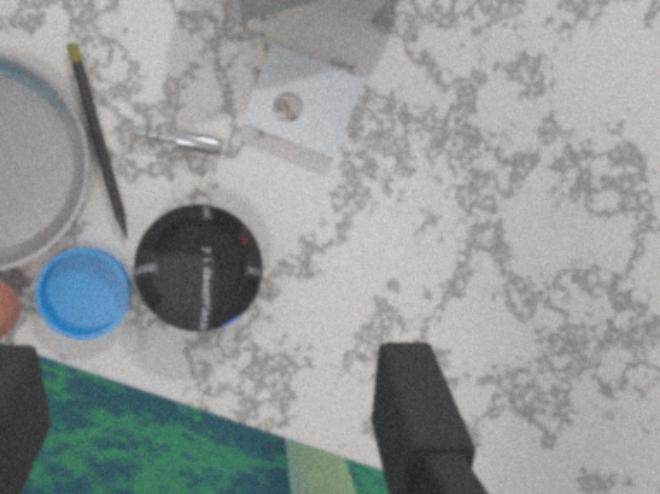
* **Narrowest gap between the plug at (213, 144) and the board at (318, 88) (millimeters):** 17
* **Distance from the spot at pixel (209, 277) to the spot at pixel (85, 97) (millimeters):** 144
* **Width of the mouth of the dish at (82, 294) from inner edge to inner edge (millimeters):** 55
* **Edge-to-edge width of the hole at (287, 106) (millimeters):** 20
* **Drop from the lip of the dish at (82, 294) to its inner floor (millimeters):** 9
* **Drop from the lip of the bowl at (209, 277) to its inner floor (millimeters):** 25
